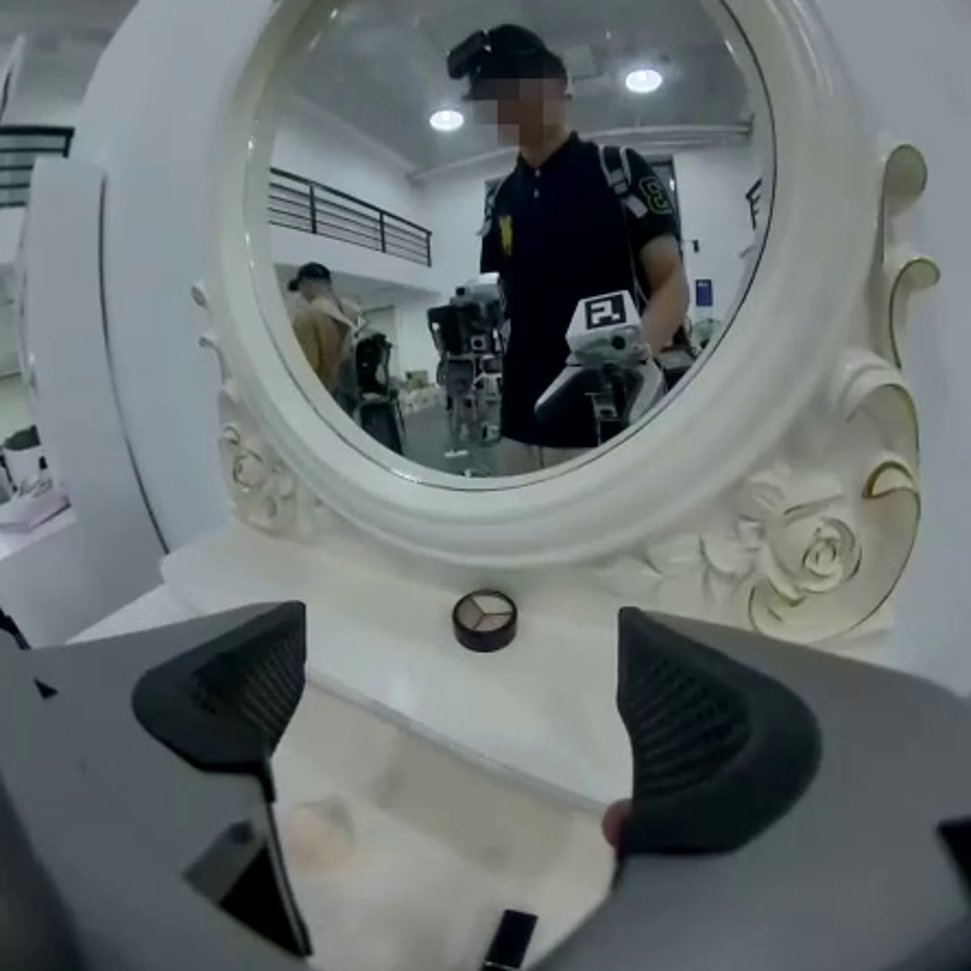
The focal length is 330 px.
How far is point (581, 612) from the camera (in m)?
0.23
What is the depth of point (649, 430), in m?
0.18
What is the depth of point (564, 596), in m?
0.23
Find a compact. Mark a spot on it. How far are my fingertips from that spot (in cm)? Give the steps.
Where the fingertips would meet: at (435, 601), depth: about 10.7 cm
Compact: at (483, 622), depth: about 24.0 cm
Ahead = object depth - fingertip depth = 24.0 - 10.7 = 13.3 cm
Right of the fingertips: about 2.9 cm
Down from the fingertips: about 8.6 cm
Total distance = sqrt(ahead^2 + right^2 + down^2) = sqrt(13.3^2 + 2.9^2 + 8.6^2) = 16.1 cm
